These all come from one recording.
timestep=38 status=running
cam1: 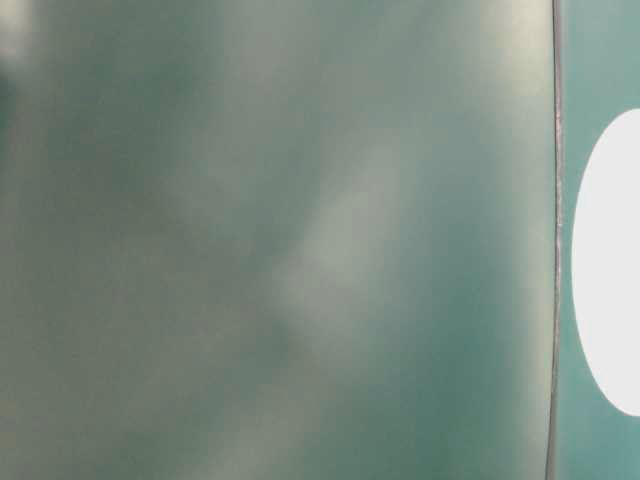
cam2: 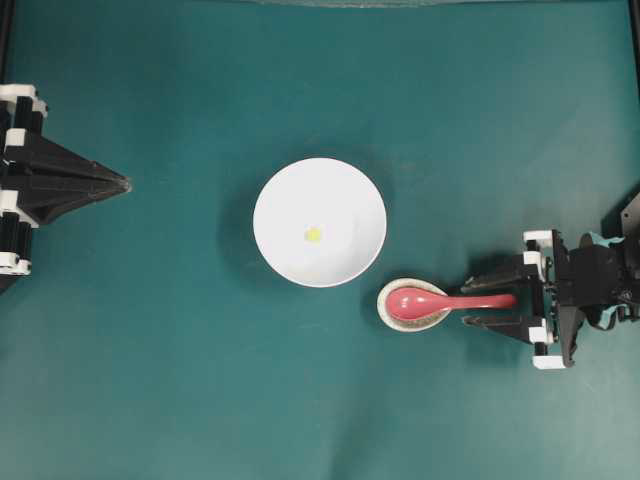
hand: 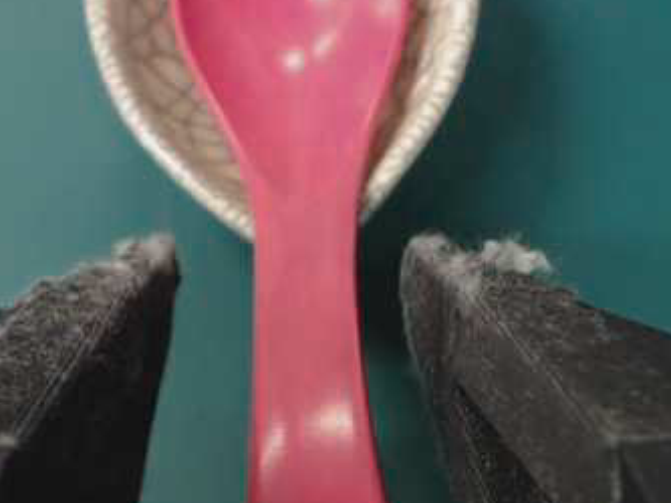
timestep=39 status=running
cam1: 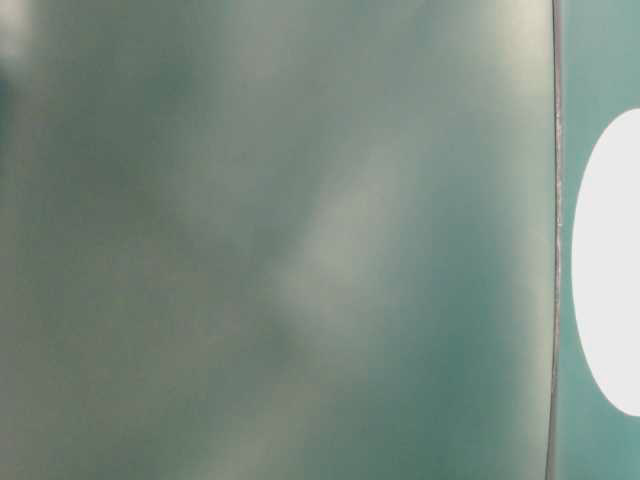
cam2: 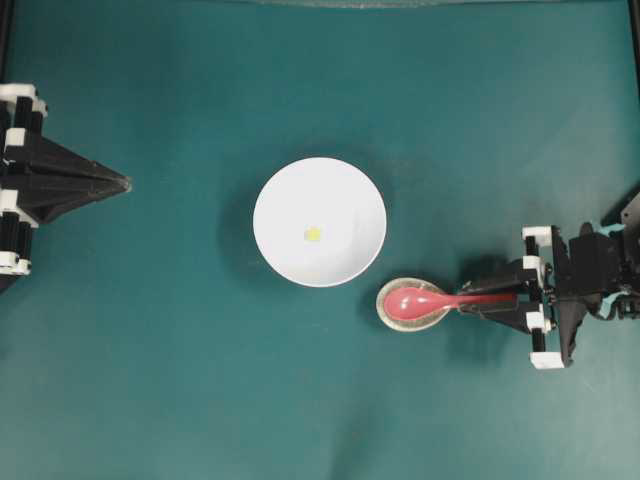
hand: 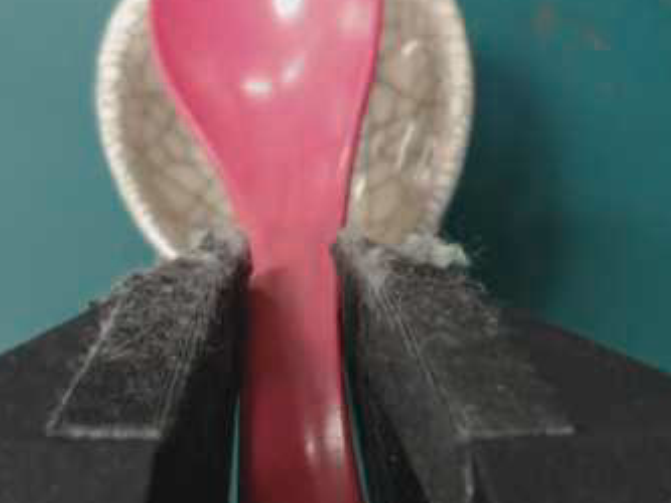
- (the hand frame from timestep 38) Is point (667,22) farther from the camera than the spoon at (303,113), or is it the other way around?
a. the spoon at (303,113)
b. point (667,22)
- b
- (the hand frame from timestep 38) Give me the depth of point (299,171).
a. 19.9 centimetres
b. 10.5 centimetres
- a
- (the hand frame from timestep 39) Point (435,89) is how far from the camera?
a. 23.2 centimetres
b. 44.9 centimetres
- a
